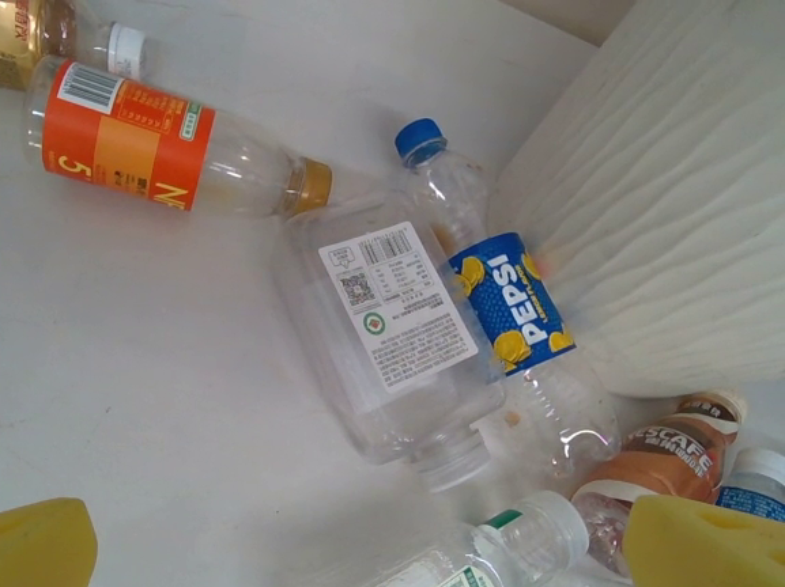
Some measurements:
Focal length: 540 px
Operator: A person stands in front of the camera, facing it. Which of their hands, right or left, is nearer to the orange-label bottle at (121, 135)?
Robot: right
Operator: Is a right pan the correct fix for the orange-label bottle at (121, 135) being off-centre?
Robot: no
